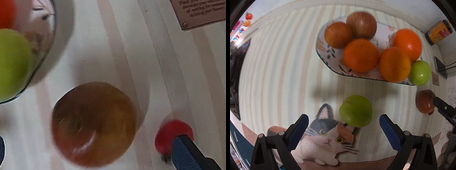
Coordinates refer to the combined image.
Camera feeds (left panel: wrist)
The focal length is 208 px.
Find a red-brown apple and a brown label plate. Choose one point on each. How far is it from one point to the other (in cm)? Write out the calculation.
Red-brown apple: at (95, 123), depth ≈ 13.2 cm
Brown label plate: at (203, 2), depth ≈ 17.5 cm
Offset across the image ≈ 15.3 cm
Depth offset = 17.5 − 13.2 = 4.3 cm
Total distance = √(offset across the image² + depth offset²) = √(15.3² + 4.3²) = 15.9 cm
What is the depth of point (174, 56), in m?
0.177
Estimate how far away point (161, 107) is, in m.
0.174
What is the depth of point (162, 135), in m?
0.152
